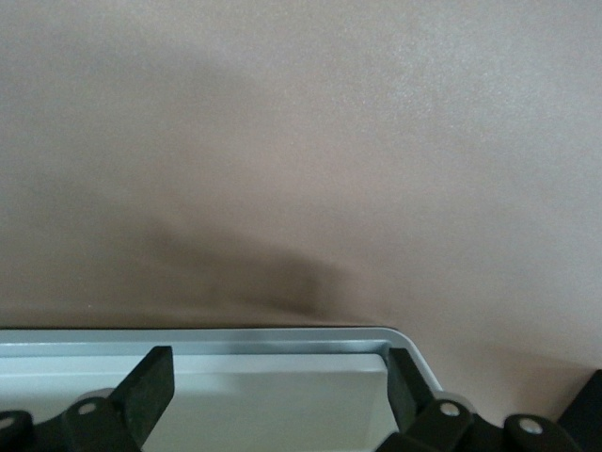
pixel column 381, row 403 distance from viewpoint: 18.4 centimetres
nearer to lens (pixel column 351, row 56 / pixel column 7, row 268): Pixel column 351, row 56
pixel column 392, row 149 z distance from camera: 16.8 centimetres
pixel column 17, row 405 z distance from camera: 16.3 centimetres
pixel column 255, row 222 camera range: 17.6 centimetres
